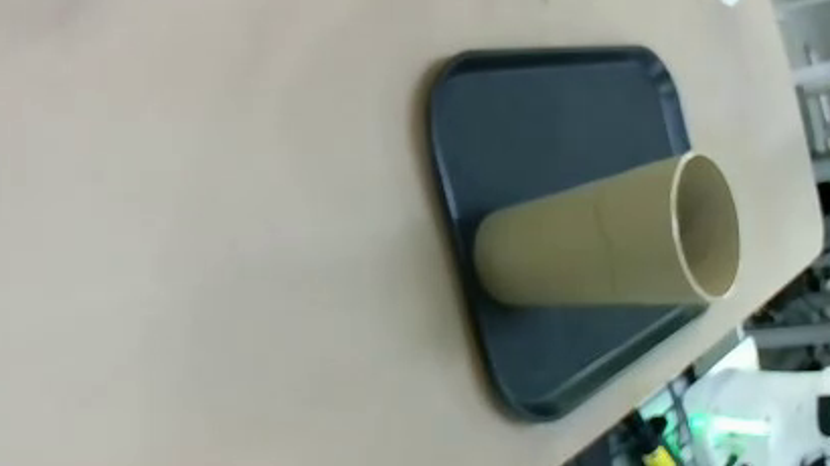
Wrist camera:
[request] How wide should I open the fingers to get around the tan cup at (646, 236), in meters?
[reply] approx. 0.07 meters
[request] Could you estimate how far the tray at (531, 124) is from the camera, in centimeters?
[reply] approx. 55 centimeters
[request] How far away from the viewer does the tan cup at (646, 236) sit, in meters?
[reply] approx. 0.39 meters
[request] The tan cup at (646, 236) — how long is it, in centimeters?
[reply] approx. 17 centimeters
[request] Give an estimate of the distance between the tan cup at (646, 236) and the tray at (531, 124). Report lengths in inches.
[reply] approx. 8 inches
